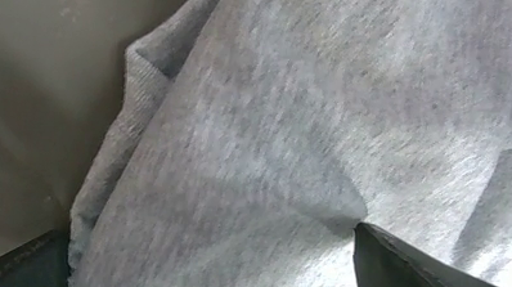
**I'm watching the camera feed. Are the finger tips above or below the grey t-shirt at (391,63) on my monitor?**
below

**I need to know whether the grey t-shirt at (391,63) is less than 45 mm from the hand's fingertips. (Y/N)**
N

